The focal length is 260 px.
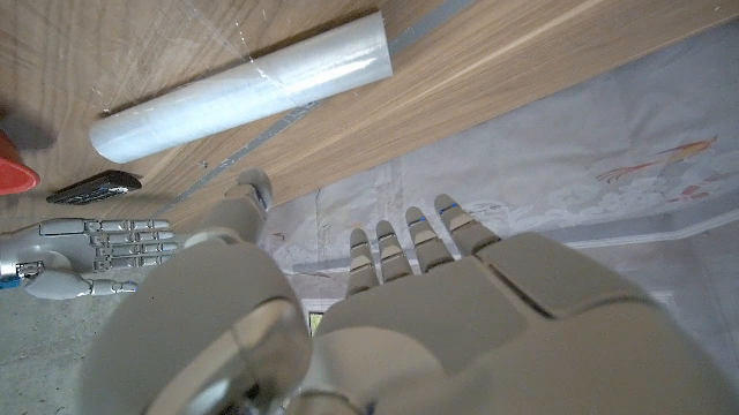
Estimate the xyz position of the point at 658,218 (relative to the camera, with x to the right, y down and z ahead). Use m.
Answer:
(0.366, 0.005, 0.319)

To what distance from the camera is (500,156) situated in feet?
1.40

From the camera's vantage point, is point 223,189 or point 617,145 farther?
point 223,189

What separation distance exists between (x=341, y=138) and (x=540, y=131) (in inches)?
12.26

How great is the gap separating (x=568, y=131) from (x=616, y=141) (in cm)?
5.4

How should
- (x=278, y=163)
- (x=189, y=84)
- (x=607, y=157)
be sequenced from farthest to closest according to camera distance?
1. (x=278, y=163)
2. (x=607, y=157)
3. (x=189, y=84)

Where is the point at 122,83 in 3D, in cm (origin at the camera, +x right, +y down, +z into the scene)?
(-22.0, -11.0, 23.5)

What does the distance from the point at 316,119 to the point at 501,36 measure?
22.7 cm

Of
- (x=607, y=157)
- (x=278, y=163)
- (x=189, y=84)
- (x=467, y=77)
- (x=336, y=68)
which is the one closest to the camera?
(x=336, y=68)

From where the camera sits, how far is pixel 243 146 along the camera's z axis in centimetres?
38.7

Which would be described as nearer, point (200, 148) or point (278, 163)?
point (200, 148)

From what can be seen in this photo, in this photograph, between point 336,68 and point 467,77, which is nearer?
point 336,68

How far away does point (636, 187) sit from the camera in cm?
33.3

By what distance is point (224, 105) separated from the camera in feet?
0.76

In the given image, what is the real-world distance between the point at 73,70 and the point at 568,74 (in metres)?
0.54

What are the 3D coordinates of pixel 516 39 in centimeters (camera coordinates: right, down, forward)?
(16.0, -16.8, 26.9)

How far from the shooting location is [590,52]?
12.32 inches

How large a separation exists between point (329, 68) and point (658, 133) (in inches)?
16.51

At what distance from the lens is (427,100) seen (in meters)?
0.35

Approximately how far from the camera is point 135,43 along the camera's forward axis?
0.20m

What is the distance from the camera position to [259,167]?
1.536 feet

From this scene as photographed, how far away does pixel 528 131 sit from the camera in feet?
1.34

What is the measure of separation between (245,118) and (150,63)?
82mm
